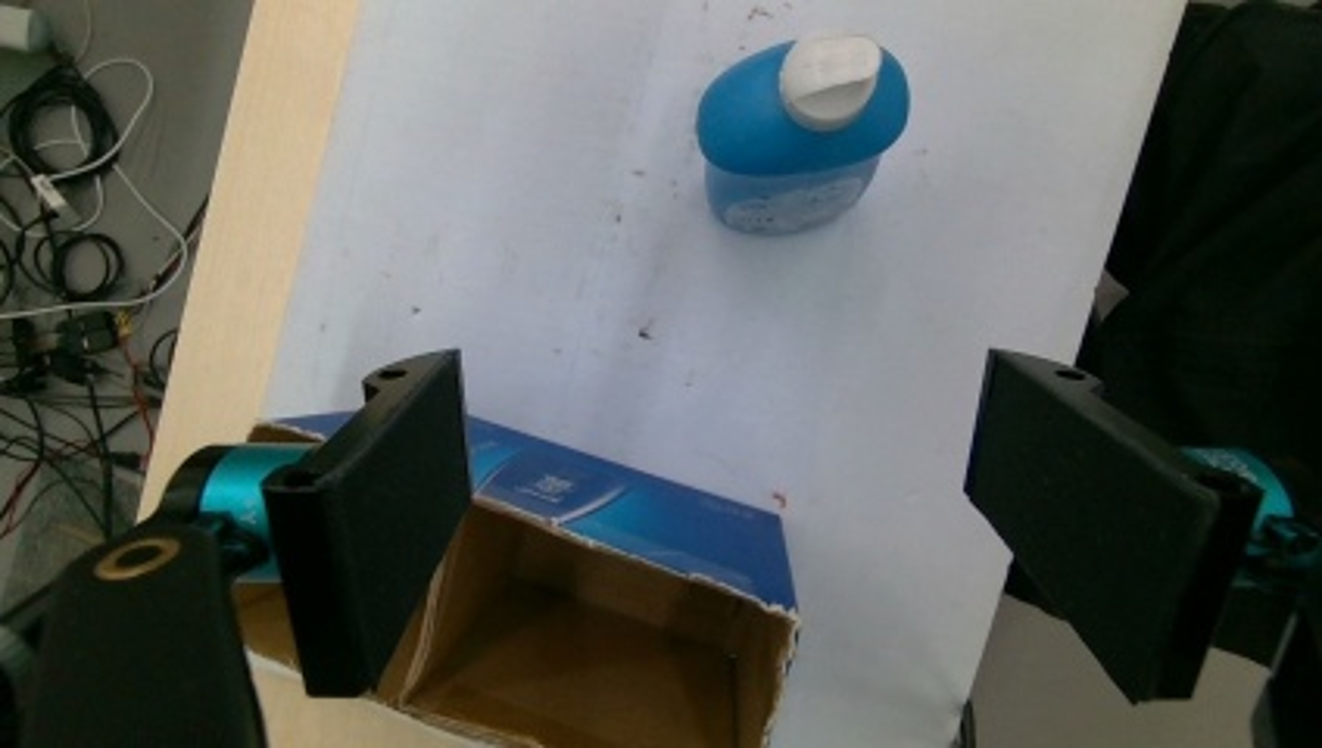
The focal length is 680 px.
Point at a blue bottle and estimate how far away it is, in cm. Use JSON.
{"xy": [805, 110], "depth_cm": 23.9}
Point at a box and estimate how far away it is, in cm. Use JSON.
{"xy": [603, 631], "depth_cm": 41.3}
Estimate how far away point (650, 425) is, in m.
0.439
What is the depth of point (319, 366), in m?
0.463
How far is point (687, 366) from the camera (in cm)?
43.5
